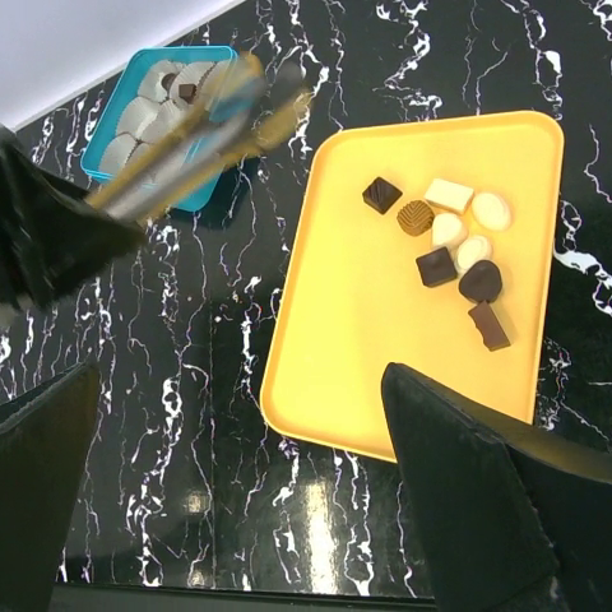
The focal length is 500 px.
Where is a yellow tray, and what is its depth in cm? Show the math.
Pixel: (357, 313)
Opposite edges: (290, 266), (546, 296)
Span in pixels = sqrt((546 - 290)^2 + (296 - 266)^2) = 258 px
Actual span ≈ 22.0 cm
Depth = focal length * actual span / span in pixels = 500 * 22.0 / 258 = 42.6 cm
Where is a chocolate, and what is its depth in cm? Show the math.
Pixel: (487, 324)
Opposite edges: (478, 305), (499, 349)
Span in pixels = sqrt((499 - 478)^2 + (349 - 305)^2) = 49 px
Actual span ≈ 3.6 cm
Depth = focal length * actual span / span in pixels = 500 * 3.6 / 49 = 36.7 cm
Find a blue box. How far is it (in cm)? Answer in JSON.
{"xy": [128, 86], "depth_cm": 67.0}
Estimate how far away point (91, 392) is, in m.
0.143
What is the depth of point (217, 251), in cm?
56.0
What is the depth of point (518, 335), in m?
0.378
